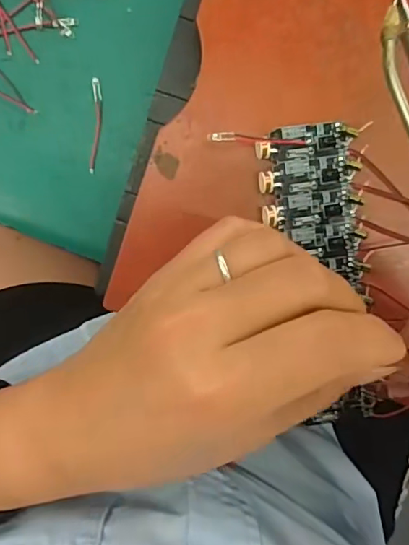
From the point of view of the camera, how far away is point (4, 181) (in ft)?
0.885

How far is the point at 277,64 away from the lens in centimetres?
23.8

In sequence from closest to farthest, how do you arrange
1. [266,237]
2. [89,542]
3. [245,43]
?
1. [266,237]
2. [89,542]
3. [245,43]

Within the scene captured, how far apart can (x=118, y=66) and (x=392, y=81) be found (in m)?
0.147

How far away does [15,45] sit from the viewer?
0.260 meters

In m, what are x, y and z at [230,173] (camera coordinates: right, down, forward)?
(0.012, -0.048, 0.244)

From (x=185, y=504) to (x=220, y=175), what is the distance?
0.149 metres

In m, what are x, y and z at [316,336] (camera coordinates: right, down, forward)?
(0.033, 0.019, 0.157)

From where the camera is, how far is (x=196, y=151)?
24.0 centimetres

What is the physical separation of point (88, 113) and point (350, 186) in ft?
0.455

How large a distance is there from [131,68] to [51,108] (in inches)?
1.86

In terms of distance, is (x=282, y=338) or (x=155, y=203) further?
(x=155, y=203)

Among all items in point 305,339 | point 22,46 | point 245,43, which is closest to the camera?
point 305,339

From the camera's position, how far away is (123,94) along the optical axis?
0.874 feet

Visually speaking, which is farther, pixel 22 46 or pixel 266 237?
pixel 22 46

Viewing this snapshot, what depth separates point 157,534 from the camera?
0.714 ft

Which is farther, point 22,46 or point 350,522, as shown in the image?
point 350,522

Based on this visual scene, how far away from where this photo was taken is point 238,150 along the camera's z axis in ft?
0.795

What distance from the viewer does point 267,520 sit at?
250mm

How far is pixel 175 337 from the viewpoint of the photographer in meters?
0.163

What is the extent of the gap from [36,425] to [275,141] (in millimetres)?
160

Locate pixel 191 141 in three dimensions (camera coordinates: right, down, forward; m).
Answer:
(-0.006, -0.062, 0.239)

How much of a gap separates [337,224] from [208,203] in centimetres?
6.1
